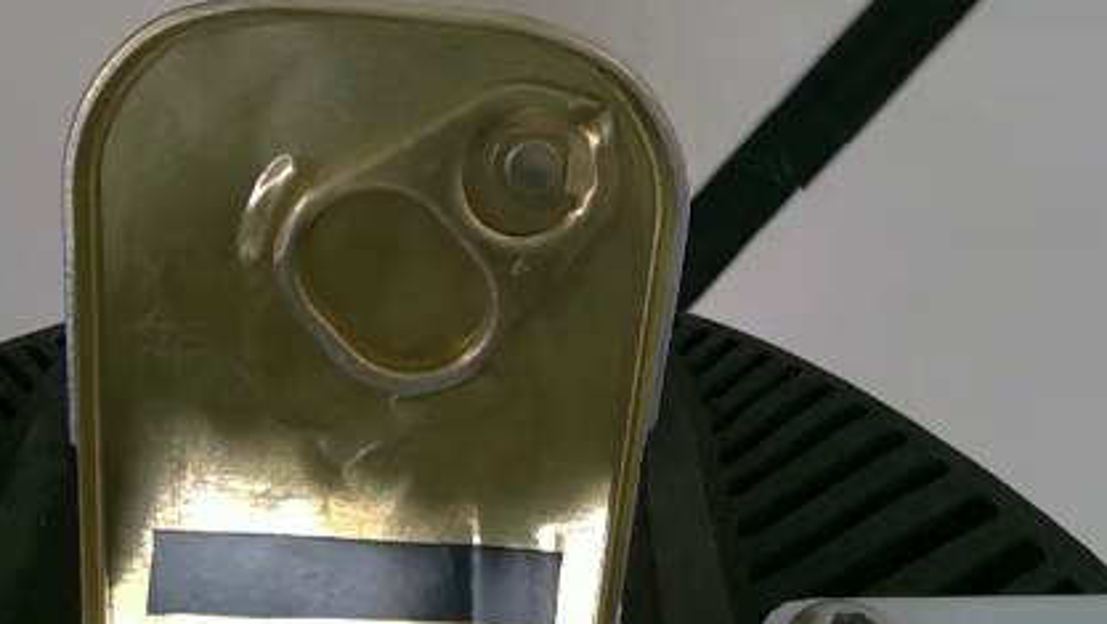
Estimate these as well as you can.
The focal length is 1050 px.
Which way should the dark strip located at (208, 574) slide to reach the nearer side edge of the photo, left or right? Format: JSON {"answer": "left"}
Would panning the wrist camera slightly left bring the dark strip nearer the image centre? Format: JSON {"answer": "yes"}
